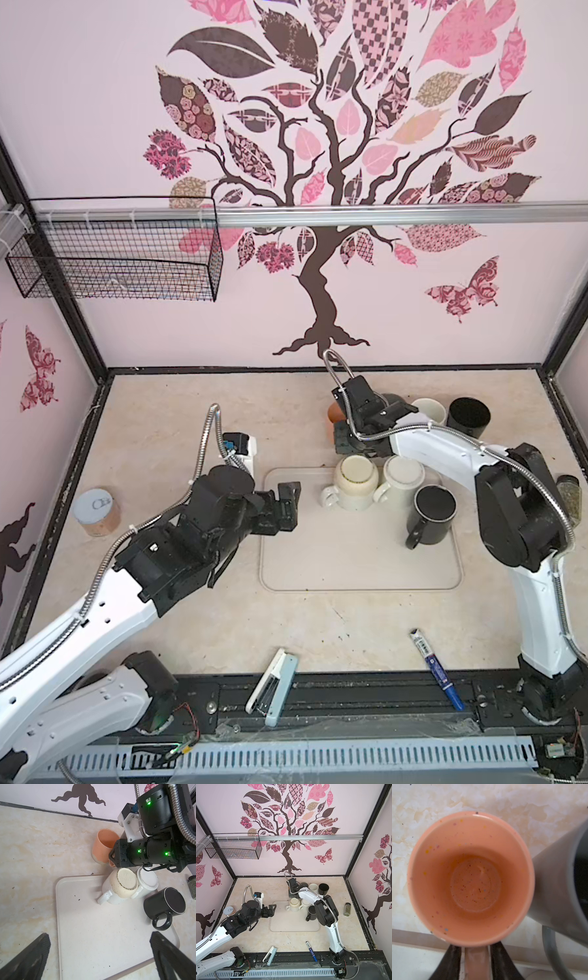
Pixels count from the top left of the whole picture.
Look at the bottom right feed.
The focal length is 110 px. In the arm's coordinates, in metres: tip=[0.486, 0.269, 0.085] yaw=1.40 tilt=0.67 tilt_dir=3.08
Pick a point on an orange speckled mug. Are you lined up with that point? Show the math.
Orange speckled mug: at (470, 879)
Going straight down, the gripper lands at: (473, 939)
Gap right in the image ~ -0.009 m
Gap up in the image ~ 0.058 m
Image right, in the arm's axes = (cos(yaw), sin(yaw)) = (cos(1.40), sin(1.40)) = (0.170, 0.985)
Image up, in the arm's axes = (-sin(yaw), cos(yaw)) = (-0.985, 0.170)
Move = gap right * image right + gap up * image up = -0.009 * (0.170, 0.985) + 0.058 * (-0.985, 0.170) = (-0.059, 0.001) m
Target = tip + move = (0.486, 0.269) + (-0.059, 0.001) = (0.427, 0.270) m
Distance to move = sqrt((-0.059)**2 + 0.001**2) = 0.059 m
Lined up (within 0.02 m)? 0.059 >= 0.02, so no
